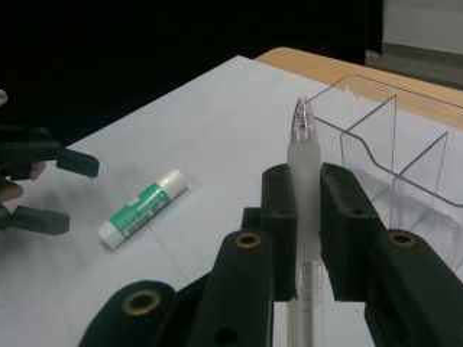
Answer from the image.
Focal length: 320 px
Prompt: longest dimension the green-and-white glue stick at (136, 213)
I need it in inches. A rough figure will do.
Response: I'd put the green-and-white glue stick at (136, 213) at 4 inches.

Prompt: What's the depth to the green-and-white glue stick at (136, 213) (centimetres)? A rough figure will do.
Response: 31 centimetres or so.

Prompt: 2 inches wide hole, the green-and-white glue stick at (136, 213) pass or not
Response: Yes

